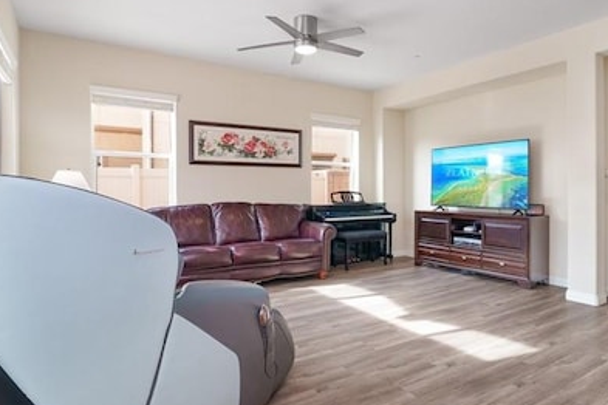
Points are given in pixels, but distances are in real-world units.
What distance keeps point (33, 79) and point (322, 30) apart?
291 centimetres

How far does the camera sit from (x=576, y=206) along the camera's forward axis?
12.0 ft

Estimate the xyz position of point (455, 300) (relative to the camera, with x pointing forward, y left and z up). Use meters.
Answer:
(3.75, -1.46, -0.93)

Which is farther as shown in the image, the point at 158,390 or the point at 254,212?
the point at 254,212

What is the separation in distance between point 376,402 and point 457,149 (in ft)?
13.0

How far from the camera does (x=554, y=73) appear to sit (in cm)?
414

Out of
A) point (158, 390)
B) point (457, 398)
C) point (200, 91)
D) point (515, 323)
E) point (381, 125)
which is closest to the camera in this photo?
point (158, 390)

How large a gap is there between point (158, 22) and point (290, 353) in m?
3.23

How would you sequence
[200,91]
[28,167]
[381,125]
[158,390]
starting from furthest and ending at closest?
[381,125] > [200,91] > [28,167] > [158,390]

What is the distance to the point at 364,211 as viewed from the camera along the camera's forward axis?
19.0 ft

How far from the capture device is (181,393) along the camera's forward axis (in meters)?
1.49

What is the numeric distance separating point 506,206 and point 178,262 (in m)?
4.23

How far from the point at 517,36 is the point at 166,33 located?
352cm

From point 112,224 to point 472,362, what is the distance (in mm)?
2208

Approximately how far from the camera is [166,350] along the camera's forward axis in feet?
4.68

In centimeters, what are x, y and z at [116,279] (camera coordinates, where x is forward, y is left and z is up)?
(123, 53, -22)

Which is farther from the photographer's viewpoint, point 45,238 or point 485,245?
point 485,245

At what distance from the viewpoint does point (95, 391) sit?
4.07 ft

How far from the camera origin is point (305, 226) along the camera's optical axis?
5252 millimetres

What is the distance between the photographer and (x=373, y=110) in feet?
20.6

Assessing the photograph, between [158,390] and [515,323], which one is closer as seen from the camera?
[158,390]

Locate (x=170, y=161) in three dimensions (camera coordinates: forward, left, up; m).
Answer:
(4.97, 1.57, 0.50)

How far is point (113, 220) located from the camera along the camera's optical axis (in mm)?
1221
